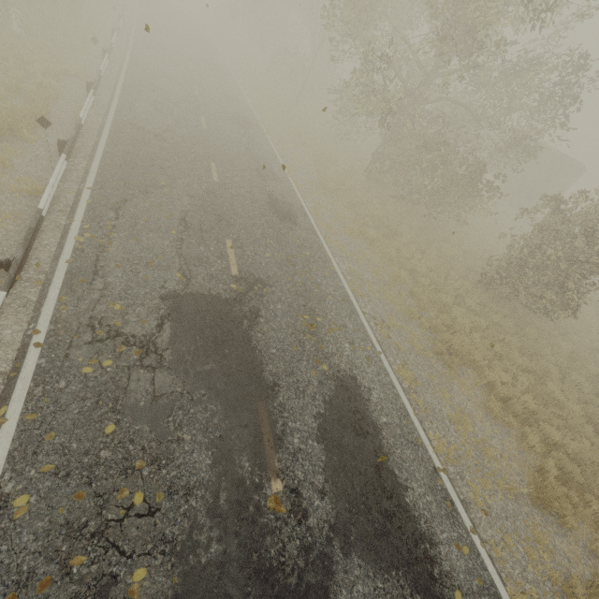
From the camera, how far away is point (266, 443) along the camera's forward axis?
5180 millimetres

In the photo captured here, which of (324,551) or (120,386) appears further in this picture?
(120,386)

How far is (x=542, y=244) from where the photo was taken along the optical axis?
11.5 m

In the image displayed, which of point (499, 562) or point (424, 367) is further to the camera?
point (424, 367)

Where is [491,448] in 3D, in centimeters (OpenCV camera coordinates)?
(453, 352, 705)

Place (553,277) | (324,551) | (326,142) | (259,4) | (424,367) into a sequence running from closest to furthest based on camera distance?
(324,551) < (424,367) < (553,277) < (326,142) < (259,4)

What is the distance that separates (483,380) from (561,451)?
244 cm

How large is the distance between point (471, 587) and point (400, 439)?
92.9 inches

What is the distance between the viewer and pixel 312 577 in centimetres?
416

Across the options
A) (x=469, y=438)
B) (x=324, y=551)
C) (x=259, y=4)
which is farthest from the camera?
(x=259, y=4)

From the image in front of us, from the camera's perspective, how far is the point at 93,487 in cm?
402

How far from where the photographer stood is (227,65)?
26281mm

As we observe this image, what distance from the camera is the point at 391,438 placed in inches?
246

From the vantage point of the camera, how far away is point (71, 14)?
18.0m

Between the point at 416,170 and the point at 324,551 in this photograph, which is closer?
the point at 324,551

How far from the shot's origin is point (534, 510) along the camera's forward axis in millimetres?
6590

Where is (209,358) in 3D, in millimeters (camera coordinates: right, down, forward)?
(-1779, 1170, 5898)

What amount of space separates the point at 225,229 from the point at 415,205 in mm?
12905

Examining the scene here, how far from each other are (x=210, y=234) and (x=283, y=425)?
18.7 ft

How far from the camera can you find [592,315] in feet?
53.1

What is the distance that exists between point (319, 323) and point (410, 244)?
24.1 feet

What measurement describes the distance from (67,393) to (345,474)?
4785mm

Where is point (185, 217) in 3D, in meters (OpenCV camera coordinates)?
(-3.33, -2.40, 8.77)
